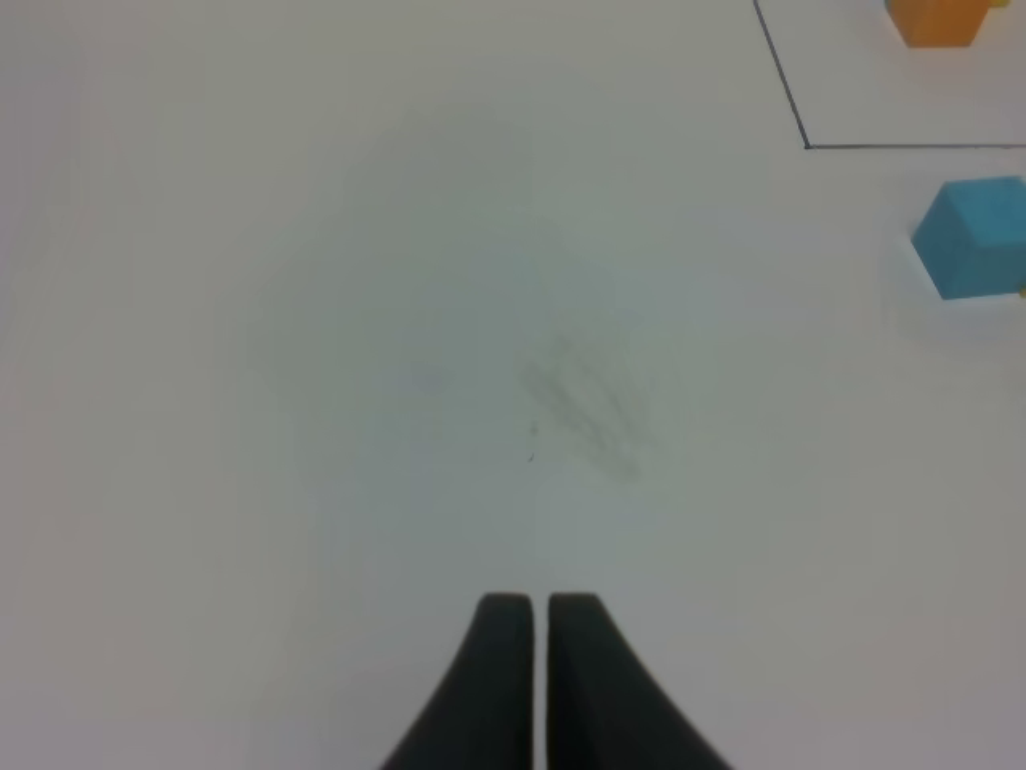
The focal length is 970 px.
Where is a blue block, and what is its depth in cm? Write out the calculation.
Pixel: (970, 239)
Opposite edges: (966, 182), (976, 295)
Size in the image = √((976 - 966)² + (295 - 182)²) = 113 px
Real size ≈ 5.2 cm
Depth = focal length · real size / size in the image = 970 · 5.2 / 113 = 44.6 cm
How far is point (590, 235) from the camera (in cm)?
46.8
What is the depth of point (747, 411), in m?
0.412
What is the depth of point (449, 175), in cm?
48.6
